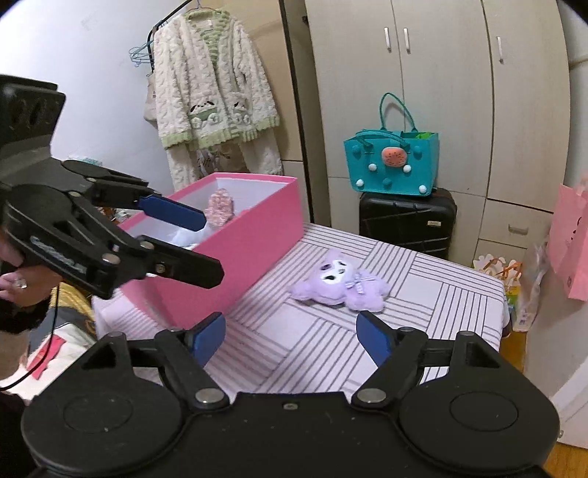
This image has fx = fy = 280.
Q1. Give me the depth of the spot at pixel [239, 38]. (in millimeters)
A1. Estimated at 909 millimeters.

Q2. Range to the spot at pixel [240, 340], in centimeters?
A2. Depth: 30.5 centimeters.

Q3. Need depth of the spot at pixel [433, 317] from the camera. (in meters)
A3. Roughly 0.291 meters.

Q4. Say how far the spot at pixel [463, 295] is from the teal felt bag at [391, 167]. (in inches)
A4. Somewhere around 24.4 inches.

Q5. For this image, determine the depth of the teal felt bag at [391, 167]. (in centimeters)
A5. 82.0 centimeters or so.

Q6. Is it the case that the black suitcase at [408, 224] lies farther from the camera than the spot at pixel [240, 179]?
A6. Yes.

